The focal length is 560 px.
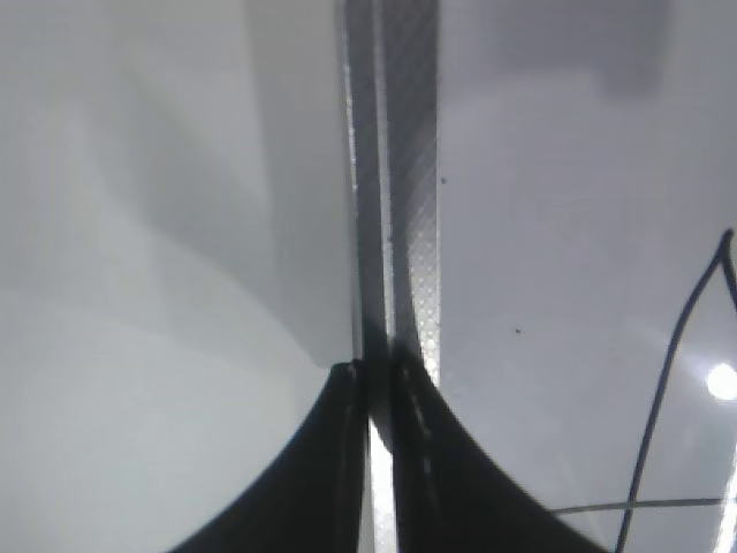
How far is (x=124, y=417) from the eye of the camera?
144 mm

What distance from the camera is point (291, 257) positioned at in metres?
0.132

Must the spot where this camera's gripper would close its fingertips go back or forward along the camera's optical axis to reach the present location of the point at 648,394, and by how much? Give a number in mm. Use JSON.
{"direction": "forward", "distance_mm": 36}

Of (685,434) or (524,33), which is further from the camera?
(685,434)

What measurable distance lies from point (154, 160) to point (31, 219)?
30mm

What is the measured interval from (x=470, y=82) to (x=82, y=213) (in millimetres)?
87

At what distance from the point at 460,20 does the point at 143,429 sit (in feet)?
0.401

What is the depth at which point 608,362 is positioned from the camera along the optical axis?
0.150m

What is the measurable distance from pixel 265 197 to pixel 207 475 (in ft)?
0.259

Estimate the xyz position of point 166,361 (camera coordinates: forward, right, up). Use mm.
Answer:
(139, -49, -25)

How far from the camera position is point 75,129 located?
0.117 meters

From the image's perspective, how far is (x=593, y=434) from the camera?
6.28 inches

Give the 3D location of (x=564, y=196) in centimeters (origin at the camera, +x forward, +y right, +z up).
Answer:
(12.9, 4.5, 1.4)

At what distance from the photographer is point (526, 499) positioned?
0.072 m

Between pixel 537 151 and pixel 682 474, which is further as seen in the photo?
pixel 682 474

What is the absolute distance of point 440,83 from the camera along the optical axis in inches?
4.55

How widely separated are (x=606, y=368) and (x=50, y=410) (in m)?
0.142

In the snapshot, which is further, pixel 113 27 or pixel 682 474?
pixel 682 474

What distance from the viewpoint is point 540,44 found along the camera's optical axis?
11.6 centimetres

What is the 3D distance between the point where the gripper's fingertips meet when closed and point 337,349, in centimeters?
2.7

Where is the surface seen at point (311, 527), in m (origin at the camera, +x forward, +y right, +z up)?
(0.065, -0.007, -0.031)

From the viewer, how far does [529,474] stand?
0.163 metres

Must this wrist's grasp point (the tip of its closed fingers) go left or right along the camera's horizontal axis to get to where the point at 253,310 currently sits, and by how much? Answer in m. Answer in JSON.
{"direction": "left", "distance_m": 0.030}

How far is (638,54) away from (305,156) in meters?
0.073

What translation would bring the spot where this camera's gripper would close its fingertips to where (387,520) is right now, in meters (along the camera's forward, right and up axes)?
(0.027, 0.002, -0.032)
